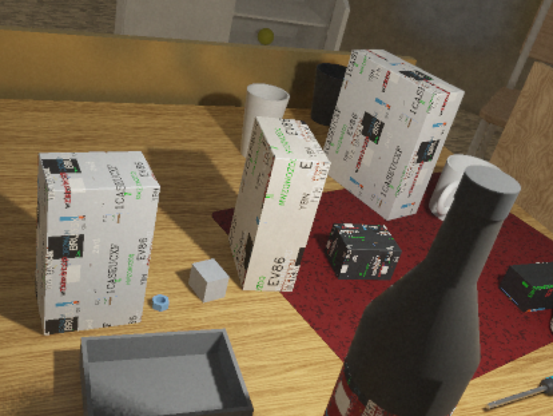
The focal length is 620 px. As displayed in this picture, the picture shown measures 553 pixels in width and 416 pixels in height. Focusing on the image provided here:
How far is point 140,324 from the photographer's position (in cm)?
60.9

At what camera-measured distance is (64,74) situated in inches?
39.29

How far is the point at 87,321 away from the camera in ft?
1.90

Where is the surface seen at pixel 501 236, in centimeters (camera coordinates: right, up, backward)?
(33.1, -4.1, -93.1)

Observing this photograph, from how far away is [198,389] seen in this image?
55.3cm

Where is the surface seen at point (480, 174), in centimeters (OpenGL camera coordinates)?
(11.0, 1.8, -34.1)

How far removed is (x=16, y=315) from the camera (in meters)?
0.58

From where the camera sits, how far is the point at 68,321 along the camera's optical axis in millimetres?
570

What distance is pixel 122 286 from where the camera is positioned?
0.57 m

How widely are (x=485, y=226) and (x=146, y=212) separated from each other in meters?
0.30

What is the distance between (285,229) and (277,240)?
15mm

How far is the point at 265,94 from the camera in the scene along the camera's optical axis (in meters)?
0.96

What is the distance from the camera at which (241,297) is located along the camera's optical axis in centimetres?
67.9

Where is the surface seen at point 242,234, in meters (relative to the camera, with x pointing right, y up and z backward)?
(-0.039, -0.031, -0.703)
